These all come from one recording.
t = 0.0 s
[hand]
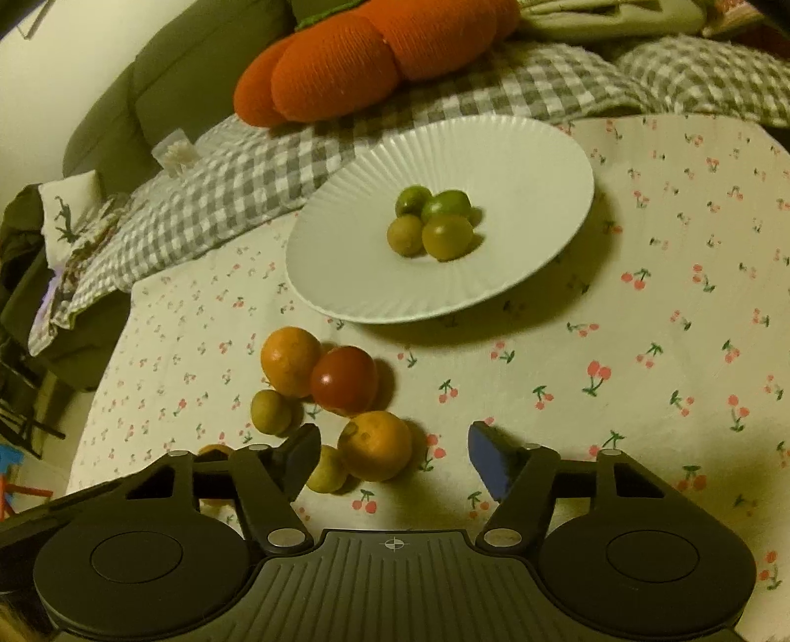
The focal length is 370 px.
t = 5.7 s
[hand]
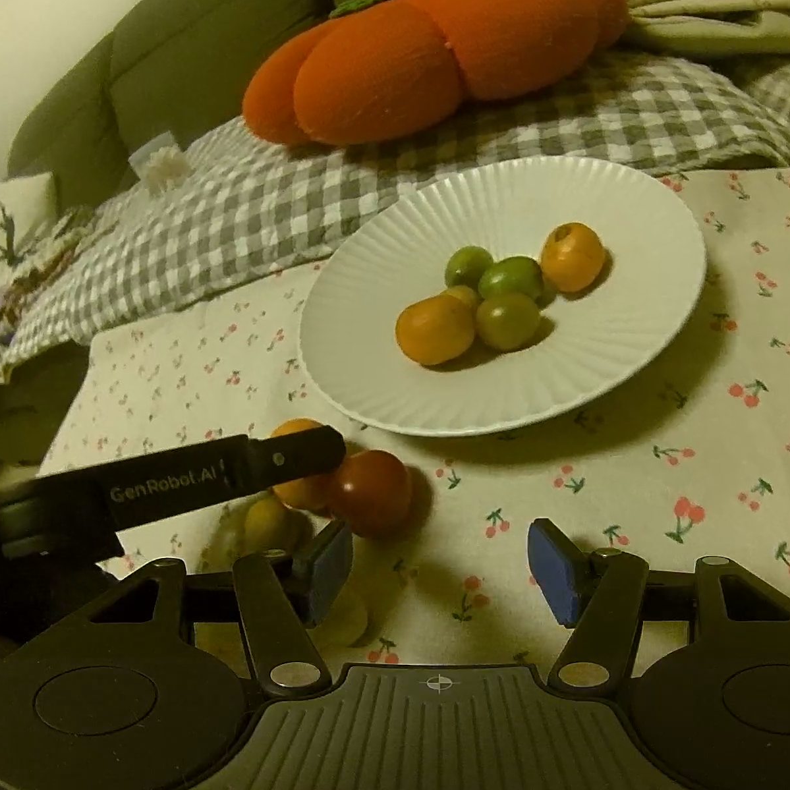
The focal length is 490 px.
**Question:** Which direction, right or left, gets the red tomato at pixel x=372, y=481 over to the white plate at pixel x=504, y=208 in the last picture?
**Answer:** right

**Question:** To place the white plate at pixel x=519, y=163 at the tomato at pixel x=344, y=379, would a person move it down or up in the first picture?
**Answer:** down

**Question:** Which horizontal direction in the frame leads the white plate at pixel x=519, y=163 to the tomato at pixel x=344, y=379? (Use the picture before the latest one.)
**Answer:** left

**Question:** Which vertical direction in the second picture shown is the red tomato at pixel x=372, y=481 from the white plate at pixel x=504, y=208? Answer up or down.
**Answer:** down

